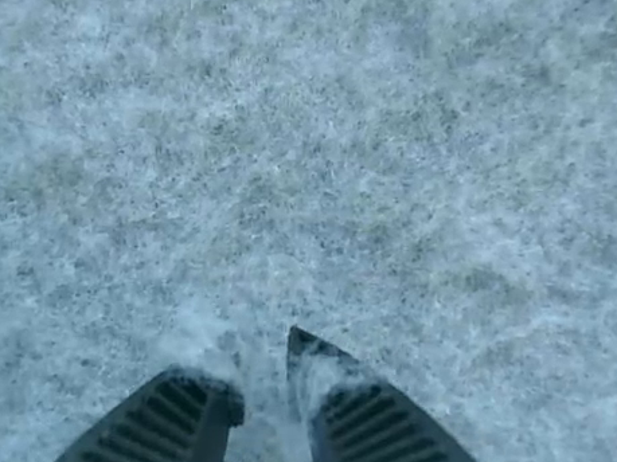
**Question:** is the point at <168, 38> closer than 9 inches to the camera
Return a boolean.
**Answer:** True

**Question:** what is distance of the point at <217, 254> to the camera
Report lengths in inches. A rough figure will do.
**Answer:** ~5 inches

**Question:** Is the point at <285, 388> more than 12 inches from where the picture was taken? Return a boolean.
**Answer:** False

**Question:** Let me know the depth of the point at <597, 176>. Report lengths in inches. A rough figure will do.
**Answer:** ~5 inches

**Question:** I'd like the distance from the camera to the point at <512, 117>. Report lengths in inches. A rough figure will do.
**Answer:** ~5 inches

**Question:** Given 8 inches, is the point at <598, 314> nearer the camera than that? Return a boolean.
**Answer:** True

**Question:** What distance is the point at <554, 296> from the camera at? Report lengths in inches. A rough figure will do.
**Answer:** ~5 inches

